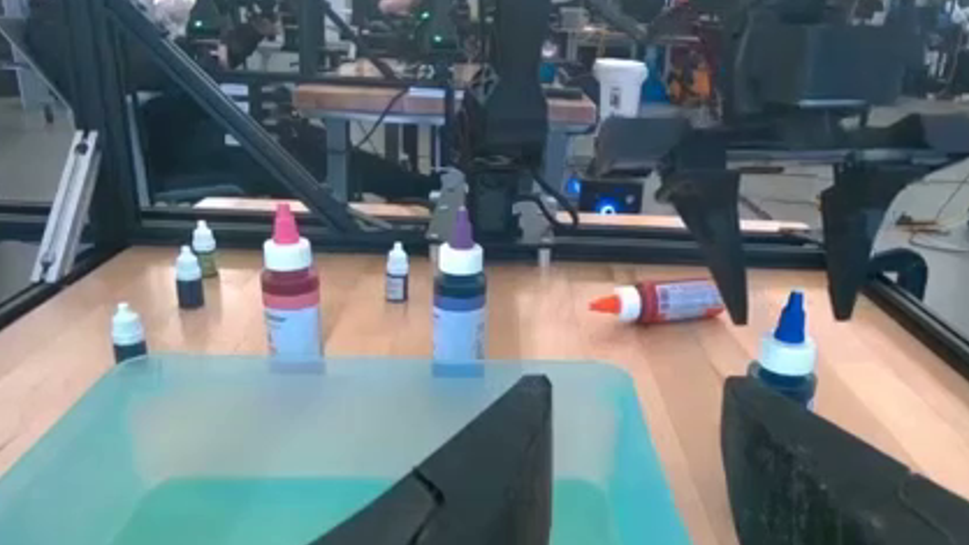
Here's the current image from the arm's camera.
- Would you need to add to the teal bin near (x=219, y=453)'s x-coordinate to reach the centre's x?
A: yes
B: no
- A
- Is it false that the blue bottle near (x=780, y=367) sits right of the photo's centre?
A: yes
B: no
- B
